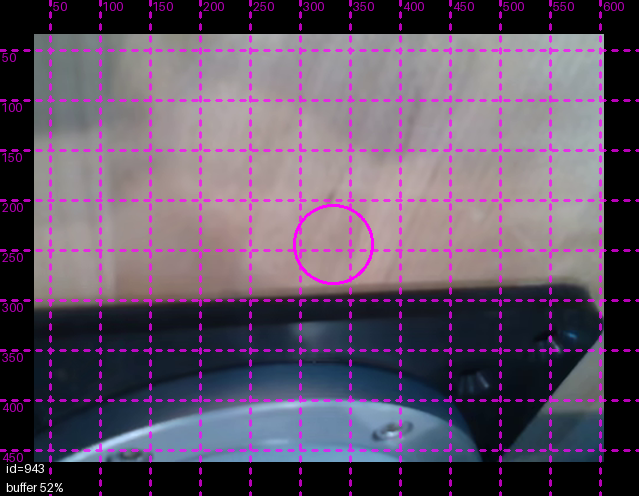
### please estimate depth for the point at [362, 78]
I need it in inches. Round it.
about 4 in

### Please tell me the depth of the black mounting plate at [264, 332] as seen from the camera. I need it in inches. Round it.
about 5 in

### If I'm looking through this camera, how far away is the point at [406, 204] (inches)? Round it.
about 5 in

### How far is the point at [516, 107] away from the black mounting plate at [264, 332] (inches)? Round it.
about 2 in

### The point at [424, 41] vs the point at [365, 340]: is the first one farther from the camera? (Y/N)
N

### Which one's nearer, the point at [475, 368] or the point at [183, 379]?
the point at [183, 379]

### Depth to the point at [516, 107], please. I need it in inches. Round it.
about 4 in

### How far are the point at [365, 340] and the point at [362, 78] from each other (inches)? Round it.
about 2 in

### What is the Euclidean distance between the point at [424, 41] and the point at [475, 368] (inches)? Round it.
about 3 in

